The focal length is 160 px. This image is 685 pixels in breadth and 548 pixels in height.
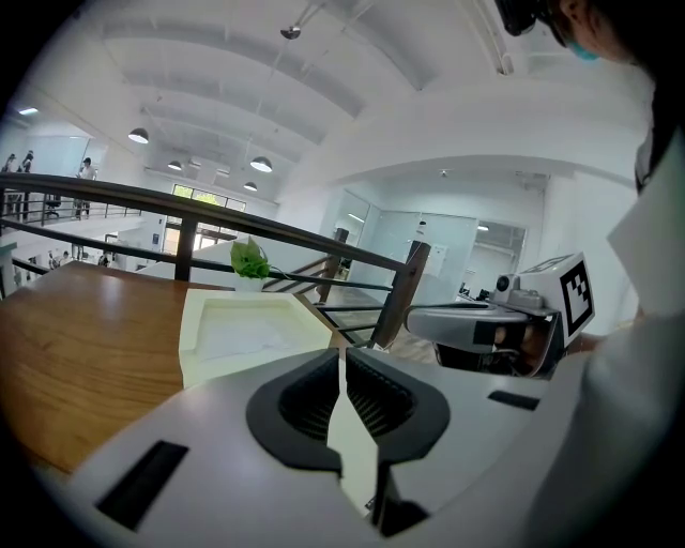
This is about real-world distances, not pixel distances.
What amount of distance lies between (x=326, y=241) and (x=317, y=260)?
1743mm

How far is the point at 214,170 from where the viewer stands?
3.911 meters

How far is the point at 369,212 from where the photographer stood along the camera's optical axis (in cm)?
397.1

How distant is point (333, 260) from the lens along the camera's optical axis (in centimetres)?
256.3

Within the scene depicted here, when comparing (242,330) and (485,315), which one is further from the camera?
(242,330)

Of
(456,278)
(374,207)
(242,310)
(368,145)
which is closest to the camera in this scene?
(242,310)

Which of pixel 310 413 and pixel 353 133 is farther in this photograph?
pixel 353 133

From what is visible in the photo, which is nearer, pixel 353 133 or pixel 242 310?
pixel 242 310

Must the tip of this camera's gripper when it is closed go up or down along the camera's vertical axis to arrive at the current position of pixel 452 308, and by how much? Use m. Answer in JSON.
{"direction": "up", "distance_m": 0.020}

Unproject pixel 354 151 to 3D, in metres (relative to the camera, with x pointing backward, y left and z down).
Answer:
(-2.567, -0.237, -2.211)

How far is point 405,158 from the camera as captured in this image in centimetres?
181.4

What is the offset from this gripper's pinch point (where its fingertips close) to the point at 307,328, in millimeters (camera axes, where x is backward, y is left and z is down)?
(-322, 103, 104)

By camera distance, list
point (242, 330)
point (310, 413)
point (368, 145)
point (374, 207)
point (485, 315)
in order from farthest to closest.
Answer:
point (374, 207) > point (368, 145) > point (242, 330) > point (485, 315) > point (310, 413)

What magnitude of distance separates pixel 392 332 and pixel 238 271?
1.436 m

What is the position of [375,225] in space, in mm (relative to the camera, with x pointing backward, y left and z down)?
(-4163, -885, -1234)

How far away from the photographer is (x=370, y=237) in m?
4.216

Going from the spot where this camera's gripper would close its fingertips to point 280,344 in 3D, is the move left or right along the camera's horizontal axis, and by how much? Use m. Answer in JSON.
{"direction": "left", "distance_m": 0.153}

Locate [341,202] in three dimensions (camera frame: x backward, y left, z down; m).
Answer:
(-3.535, -0.002, -1.578)

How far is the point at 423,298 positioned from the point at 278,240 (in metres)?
3.131

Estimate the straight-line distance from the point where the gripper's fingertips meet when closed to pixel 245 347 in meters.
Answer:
0.309

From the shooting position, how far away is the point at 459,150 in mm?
1263

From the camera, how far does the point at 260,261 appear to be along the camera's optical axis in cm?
48.6

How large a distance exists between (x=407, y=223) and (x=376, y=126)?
2.120 meters

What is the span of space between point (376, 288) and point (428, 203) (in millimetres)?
2920

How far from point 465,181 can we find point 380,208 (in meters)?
2.090

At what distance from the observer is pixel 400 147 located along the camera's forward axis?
1.852 metres

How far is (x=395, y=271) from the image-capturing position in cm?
123.5
